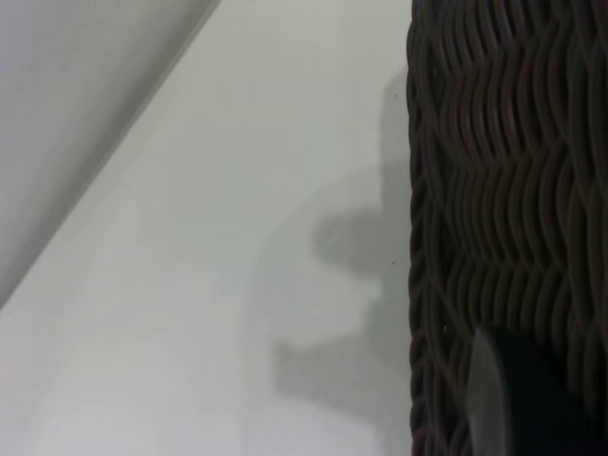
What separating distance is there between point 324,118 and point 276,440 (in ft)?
0.55

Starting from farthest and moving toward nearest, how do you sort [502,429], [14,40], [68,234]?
[68,234], [14,40], [502,429]

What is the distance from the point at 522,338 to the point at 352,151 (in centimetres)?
19.3

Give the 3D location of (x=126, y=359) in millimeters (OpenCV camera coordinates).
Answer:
(-100, 68, 318)

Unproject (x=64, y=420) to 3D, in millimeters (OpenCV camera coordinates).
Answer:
(-135, 102, 323)

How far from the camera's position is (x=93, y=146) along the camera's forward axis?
33.3 cm

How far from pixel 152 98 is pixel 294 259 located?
12.2 cm

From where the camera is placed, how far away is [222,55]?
0.32m

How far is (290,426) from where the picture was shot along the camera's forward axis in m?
0.30

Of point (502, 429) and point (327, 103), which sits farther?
point (327, 103)

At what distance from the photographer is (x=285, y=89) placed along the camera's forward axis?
0.31m

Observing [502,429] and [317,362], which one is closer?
[502,429]

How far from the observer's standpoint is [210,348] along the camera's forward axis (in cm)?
31.0

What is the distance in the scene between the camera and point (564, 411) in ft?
0.31

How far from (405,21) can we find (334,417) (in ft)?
0.67

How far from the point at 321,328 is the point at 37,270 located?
165 mm

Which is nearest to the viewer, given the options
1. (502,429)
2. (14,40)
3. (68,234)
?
(502,429)

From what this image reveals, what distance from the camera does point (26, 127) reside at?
1.014 feet

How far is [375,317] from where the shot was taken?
294mm

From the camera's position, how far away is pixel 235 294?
12.14 inches

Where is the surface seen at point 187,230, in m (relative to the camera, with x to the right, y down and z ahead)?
(-0.067, -0.003, 0.315)

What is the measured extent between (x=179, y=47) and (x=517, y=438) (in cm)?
29.4
